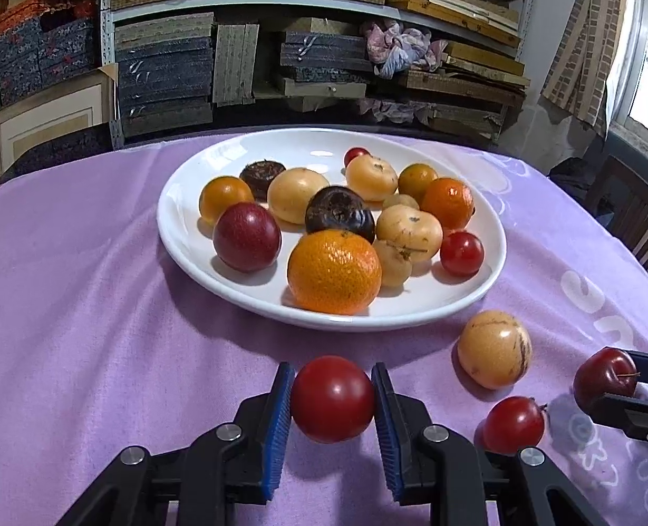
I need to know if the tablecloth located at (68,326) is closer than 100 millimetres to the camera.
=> No
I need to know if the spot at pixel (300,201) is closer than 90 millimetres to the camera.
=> No
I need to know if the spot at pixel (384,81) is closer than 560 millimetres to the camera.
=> No
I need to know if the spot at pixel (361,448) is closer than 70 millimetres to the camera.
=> No
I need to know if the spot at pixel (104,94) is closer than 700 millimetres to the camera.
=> No
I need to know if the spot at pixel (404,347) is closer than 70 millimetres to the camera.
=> No
